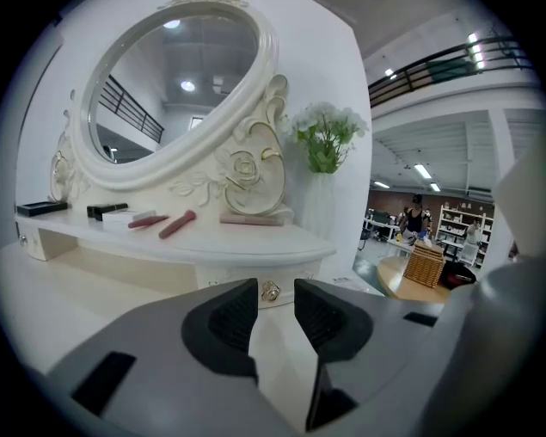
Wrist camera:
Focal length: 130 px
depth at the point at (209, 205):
8.6 in
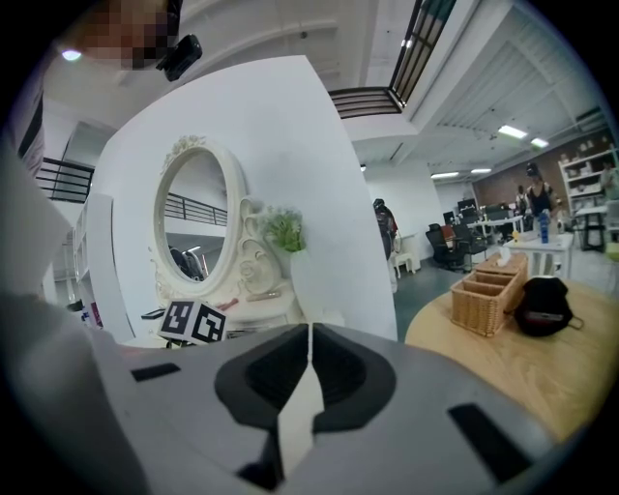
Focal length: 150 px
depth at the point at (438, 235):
96.5 in
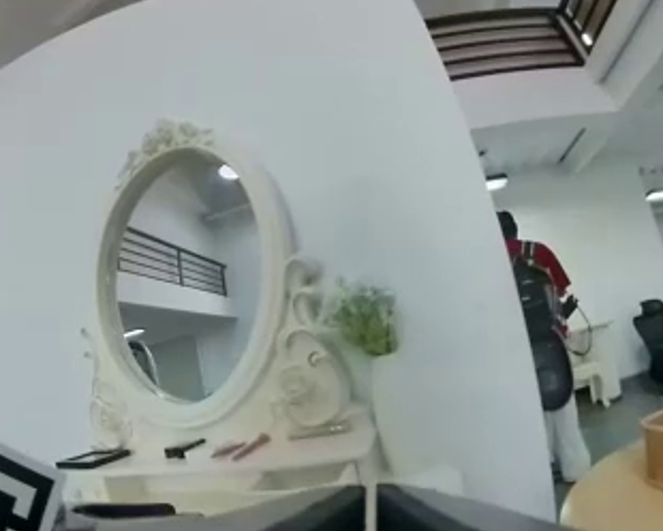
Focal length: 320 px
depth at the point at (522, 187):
121.0 in
